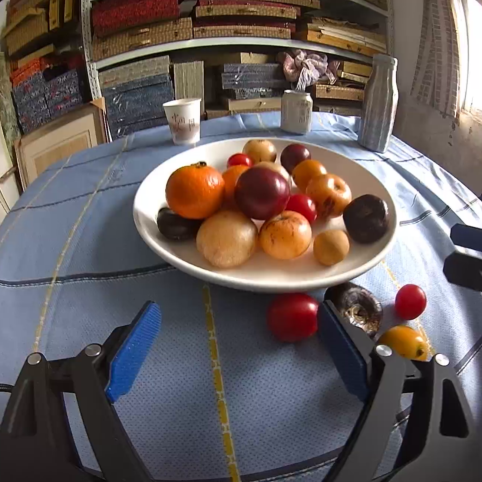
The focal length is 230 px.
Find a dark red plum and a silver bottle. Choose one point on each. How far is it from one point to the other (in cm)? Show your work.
Dark red plum: at (262, 193), depth ~ 14.8 cm
Silver bottle: at (379, 104), depth ~ 31.7 cm
Difference in the image plane ~ 35.0 cm
Depth difference = 31.7 - 14.8 = 16.9 cm
Distance = sqrt(difference in the image plane**2 + depth difference**2) = sqrt(35.0**2 + 16.9**2) = 38.9 cm
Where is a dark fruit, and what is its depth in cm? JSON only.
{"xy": [356, 308], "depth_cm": 12.6}
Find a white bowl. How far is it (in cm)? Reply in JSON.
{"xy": [167, 237], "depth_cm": 17.4}
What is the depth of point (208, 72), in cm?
105.9
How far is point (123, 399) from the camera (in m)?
0.11
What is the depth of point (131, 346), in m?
0.08
